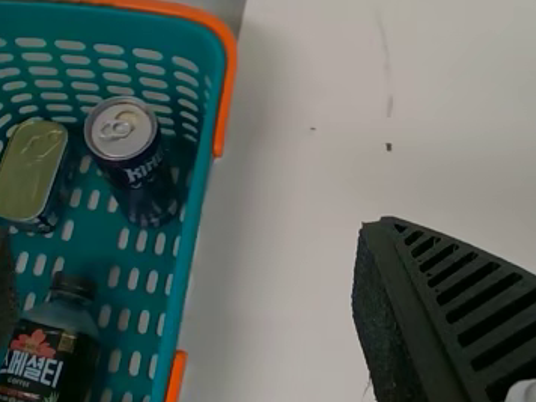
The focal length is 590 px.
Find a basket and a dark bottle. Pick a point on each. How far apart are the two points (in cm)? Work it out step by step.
Basket: at (172, 339), depth ~ 32.7 cm
Dark bottle: at (44, 384), depth ~ 45.2 cm
Offset in the image plane ~ 13.0 cm
Depth offset = 45.2 - 32.7 = 12.5 cm
Distance = sqrt(offset in the image plane**2 + depth offset**2) = sqrt(13.0**2 + 12.5**2) = 18.0 cm
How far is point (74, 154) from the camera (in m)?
0.58
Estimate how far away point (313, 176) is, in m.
0.43
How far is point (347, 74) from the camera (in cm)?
46.7
